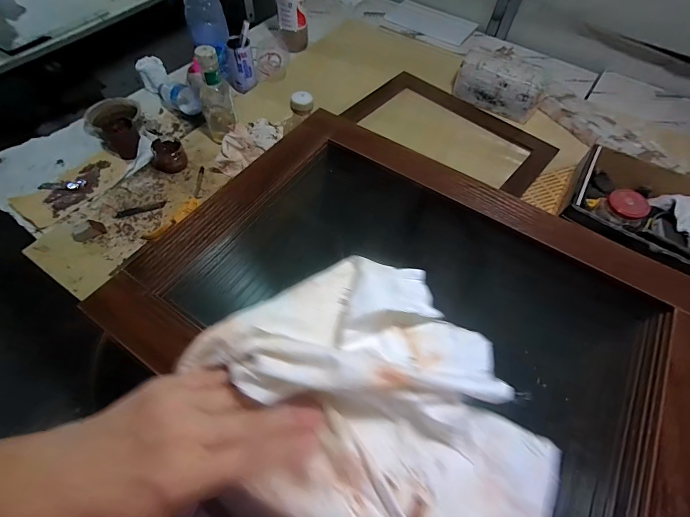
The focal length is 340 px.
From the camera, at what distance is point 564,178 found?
81.2 centimetres

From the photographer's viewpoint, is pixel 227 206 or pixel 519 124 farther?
pixel 519 124

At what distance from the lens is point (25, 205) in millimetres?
696

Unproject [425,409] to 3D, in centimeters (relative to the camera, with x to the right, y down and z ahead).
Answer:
(5.5, 10.4, 23.3)

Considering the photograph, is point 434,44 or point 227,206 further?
point 434,44

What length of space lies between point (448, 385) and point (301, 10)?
1130mm

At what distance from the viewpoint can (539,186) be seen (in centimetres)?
80.6

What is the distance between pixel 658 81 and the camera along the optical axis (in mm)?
1052

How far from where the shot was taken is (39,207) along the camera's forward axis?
0.691 m

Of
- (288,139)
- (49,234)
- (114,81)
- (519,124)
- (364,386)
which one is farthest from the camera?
(114,81)

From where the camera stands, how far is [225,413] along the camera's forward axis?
0.220 meters

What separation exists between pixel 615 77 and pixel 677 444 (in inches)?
48.55

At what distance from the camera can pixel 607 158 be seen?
2.510 feet

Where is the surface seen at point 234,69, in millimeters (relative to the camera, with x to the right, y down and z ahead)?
(-293, -495, 894)

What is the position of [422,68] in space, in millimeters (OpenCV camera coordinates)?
(246, -605, 1114)

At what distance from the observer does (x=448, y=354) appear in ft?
0.891

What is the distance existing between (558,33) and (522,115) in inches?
17.23

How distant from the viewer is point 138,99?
0.898m

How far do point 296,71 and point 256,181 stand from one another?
2.610 feet

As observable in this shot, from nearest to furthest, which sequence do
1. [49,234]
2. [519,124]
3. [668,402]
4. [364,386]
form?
[364,386]
[668,402]
[49,234]
[519,124]

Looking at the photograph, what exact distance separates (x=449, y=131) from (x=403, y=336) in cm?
77.0

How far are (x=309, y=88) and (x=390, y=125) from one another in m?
0.319
